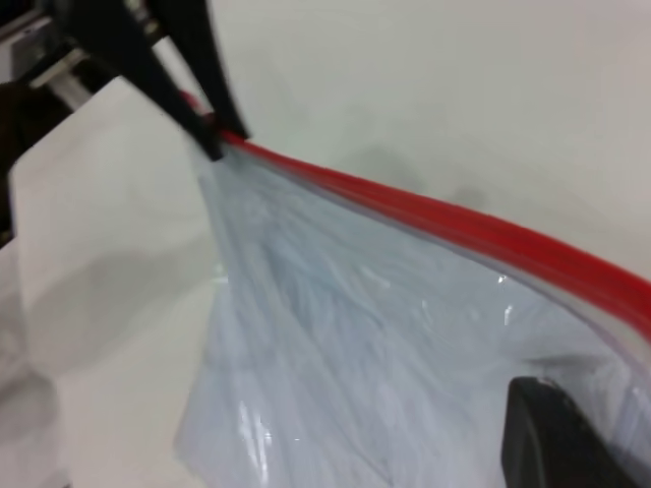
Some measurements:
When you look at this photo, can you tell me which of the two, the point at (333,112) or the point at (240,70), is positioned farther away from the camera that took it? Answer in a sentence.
In terms of distance to the camera, between the point at (333,112) and the point at (240,70) the larger belongs to the point at (240,70).
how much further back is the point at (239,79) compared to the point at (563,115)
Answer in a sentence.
Along the optical axis, the point at (239,79) is offset behind the point at (563,115) by 9.2 inches.
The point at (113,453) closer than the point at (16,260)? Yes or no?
Yes
